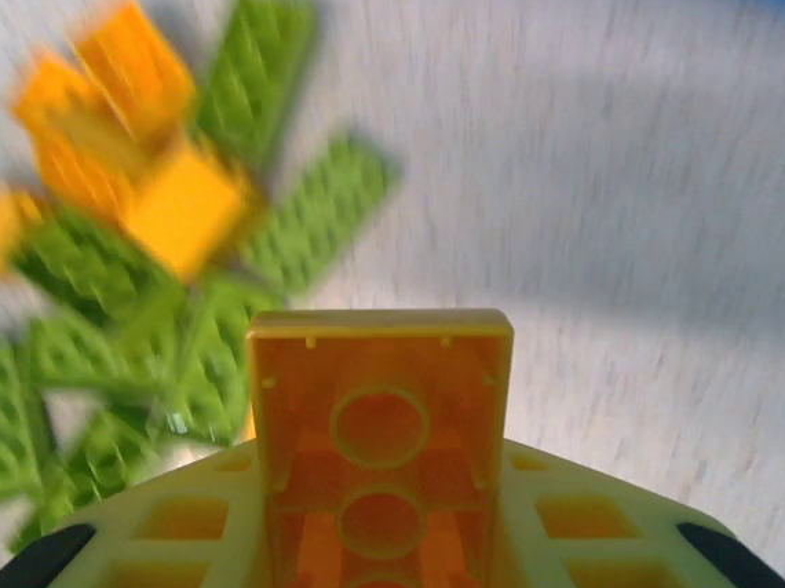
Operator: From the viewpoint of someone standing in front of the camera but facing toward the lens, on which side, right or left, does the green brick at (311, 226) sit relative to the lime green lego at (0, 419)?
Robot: Left
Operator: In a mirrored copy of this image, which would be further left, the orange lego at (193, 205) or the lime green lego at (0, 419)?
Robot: The orange lego
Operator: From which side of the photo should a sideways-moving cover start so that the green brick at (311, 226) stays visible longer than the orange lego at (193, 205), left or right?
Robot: Left
